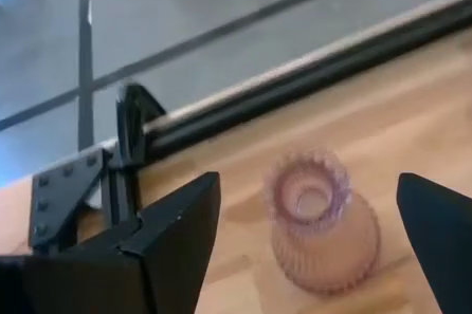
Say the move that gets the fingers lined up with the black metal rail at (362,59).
That's 0.048 meters to the right and 0.017 meters up.

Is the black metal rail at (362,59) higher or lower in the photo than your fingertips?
The black metal rail at (362,59) is higher in the photo.

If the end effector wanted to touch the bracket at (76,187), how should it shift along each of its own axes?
0.140 meters to the left, 0.056 meters down and 0.095 meters forward in the gripper frame.

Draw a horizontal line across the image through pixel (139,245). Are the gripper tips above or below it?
In the image, the gripper tips are above pixel (139,245).

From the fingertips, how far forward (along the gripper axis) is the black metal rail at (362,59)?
The black metal rail at (362,59): 0.149 meters.

